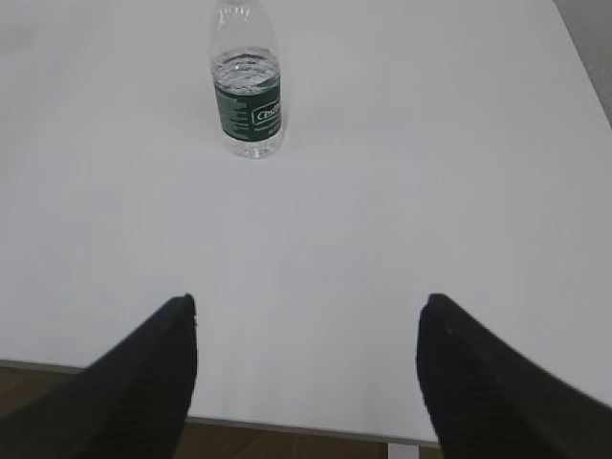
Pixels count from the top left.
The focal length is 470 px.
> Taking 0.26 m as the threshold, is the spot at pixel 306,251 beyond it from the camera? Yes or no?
yes
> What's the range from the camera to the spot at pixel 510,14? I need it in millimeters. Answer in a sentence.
The camera is separated from the spot at pixel 510,14 by 629 mm.
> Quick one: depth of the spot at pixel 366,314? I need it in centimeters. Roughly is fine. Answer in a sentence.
The spot at pixel 366,314 lies at roughly 36 cm from the camera.
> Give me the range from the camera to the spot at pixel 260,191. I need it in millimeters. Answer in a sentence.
The camera is separated from the spot at pixel 260,191 by 438 mm.
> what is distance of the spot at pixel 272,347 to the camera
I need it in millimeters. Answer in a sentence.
The distance from the camera to the spot at pixel 272,347 is 343 mm.
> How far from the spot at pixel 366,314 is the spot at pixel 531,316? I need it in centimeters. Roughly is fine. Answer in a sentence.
The vector from the spot at pixel 531,316 to the spot at pixel 366,314 has a length of 13 cm.
